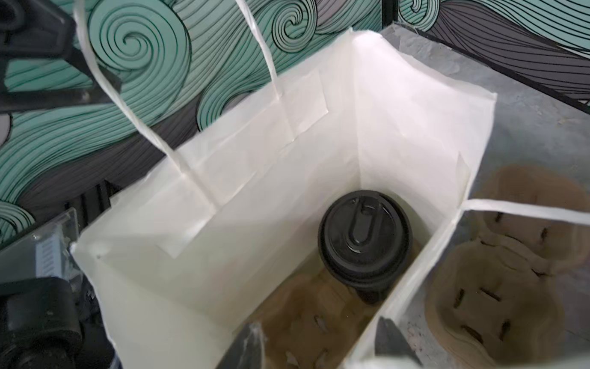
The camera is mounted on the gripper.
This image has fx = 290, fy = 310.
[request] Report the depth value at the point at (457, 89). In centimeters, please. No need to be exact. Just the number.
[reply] 17
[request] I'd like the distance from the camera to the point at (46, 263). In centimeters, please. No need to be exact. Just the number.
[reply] 51
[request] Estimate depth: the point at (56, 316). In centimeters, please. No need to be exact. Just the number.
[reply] 30
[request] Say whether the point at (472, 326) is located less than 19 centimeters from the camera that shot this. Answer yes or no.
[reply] no
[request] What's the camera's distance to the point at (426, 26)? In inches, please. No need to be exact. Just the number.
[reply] 25
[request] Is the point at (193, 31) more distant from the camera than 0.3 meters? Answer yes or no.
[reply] yes
